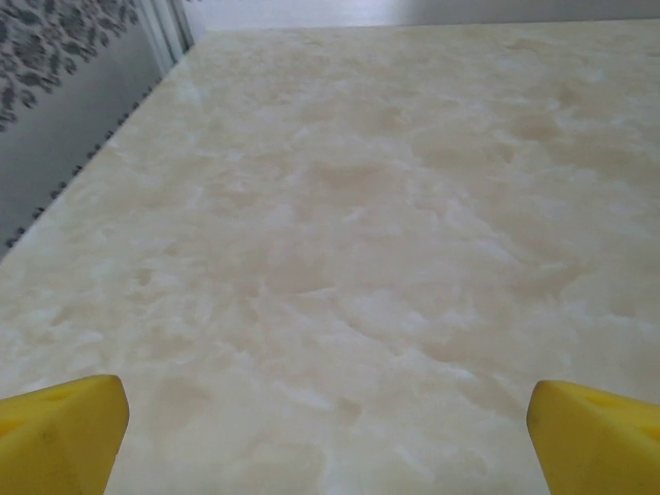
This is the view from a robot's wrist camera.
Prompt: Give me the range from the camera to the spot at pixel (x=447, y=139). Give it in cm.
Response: 30.5

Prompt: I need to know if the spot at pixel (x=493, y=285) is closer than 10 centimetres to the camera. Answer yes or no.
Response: no

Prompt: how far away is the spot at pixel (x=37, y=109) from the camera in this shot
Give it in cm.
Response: 34.4

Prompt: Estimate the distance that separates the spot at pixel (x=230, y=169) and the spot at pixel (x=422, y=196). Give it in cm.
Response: 14.4

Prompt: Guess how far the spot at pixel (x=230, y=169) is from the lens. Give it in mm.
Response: 307

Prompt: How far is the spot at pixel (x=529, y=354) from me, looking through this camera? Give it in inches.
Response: 7.5

